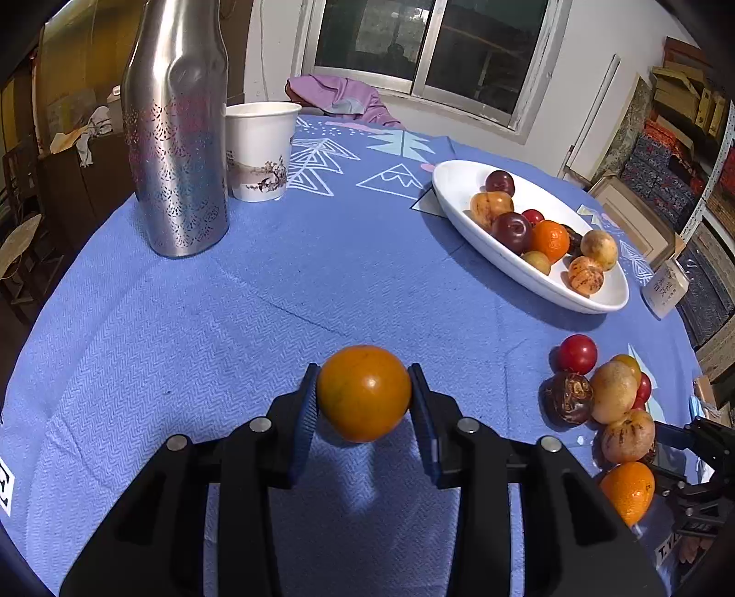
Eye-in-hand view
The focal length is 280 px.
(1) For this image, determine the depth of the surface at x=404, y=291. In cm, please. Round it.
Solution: ~19 cm
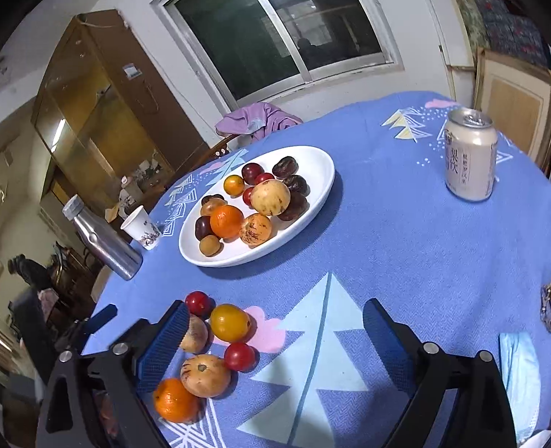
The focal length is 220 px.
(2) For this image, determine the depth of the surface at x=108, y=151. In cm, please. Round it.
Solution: ~119 cm
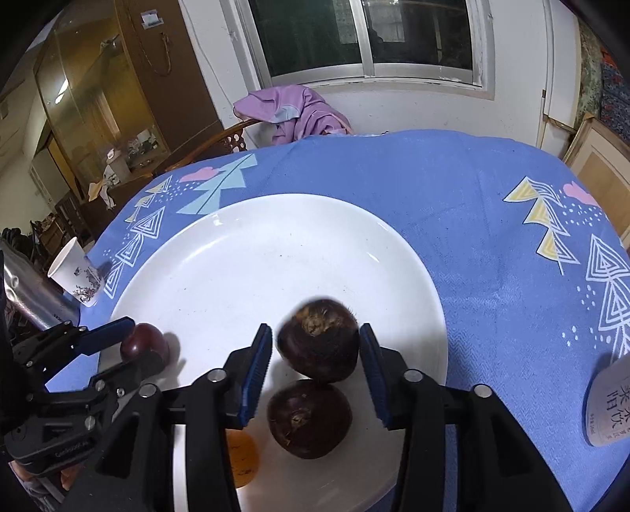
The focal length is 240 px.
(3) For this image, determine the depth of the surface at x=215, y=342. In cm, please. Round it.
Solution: ~16 cm
